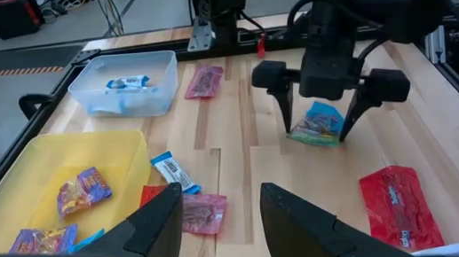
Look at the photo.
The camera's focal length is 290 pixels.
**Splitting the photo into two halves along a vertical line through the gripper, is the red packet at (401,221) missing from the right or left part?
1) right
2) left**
2)

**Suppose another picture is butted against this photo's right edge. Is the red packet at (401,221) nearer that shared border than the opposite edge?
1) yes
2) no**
1)

